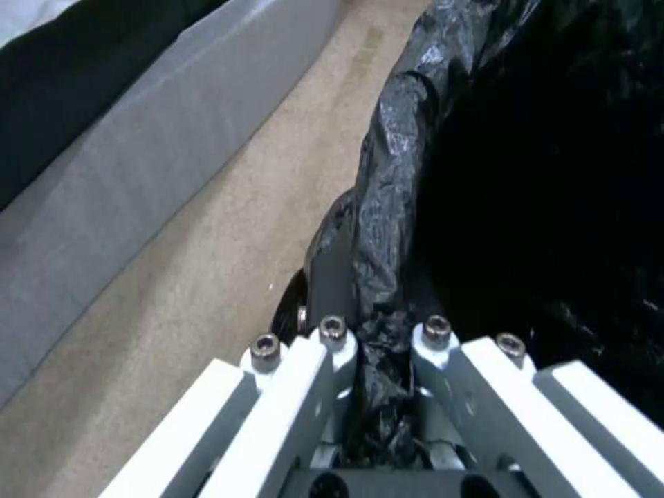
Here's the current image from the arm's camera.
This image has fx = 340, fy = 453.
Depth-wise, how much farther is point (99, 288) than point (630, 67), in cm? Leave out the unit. 32.0
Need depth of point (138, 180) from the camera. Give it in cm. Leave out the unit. 46.9
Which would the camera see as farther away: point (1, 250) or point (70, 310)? point (70, 310)
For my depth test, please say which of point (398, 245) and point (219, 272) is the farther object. point (219, 272)
